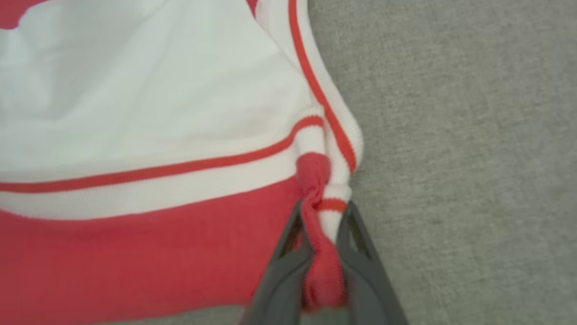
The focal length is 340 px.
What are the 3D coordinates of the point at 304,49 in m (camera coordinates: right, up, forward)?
(0.007, 0.044, 0.134)

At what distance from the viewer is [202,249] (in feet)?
0.370

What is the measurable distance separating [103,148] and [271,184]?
0.068 meters

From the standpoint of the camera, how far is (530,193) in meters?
0.095

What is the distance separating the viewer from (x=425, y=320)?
8.8 cm

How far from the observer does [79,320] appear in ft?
0.368

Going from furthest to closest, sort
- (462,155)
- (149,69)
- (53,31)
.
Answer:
1. (53,31)
2. (149,69)
3. (462,155)

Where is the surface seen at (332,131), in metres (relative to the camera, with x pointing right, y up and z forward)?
(0.015, 0.010, 0.114)

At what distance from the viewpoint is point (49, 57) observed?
16.4 centimetres

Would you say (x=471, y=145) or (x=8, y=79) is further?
(x=8, y=79)

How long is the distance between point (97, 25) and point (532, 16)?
0.617 feet

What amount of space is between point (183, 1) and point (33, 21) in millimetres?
79

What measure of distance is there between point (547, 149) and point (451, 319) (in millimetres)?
64

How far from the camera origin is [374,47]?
132 mm

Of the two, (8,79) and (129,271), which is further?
(8,79)

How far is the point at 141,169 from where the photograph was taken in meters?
0.128

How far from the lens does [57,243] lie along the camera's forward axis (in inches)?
4.95

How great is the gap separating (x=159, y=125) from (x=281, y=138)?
4.8 cm

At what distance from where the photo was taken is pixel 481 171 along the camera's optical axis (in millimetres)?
101

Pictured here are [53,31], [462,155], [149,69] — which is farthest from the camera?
[53,31]

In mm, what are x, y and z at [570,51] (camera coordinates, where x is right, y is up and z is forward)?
(104, 42, 113)

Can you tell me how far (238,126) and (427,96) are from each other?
70 mm
